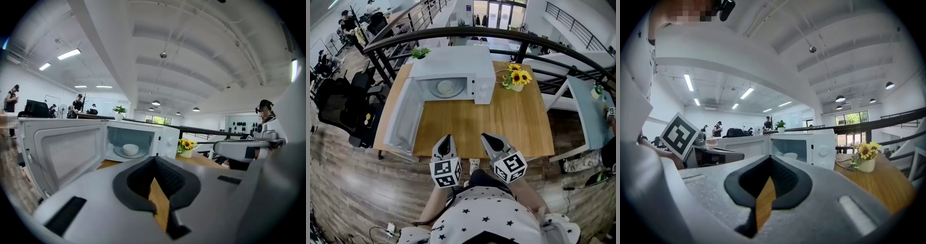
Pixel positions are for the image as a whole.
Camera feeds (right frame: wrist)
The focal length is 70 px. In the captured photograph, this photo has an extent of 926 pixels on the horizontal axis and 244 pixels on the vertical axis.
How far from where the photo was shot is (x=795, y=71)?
2.651 metres

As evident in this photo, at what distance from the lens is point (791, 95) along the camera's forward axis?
230.8cm

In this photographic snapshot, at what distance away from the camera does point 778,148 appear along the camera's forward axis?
2.079 ft

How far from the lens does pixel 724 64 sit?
924 millimetres

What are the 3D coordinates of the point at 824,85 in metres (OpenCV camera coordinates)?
(3.017, -2.076, 3.391)

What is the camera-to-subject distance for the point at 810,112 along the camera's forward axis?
4418mm

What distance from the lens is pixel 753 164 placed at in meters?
0.078

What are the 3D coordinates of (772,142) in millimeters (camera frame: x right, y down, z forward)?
(1, 168, 566)

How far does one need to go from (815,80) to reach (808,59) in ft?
4.770

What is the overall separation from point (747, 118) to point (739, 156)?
535.5cm

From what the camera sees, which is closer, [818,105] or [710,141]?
[710,141]

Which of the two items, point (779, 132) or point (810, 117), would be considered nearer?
point (779, 132)

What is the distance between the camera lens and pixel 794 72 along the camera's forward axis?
2.561 m

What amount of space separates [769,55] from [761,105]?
3703 millimetres

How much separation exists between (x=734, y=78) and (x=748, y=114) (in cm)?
294.4

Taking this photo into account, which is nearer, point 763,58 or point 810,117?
point 763,58

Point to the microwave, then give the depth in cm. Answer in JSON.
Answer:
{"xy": [822, 148], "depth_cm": 25.7}

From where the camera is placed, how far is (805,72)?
2832mm
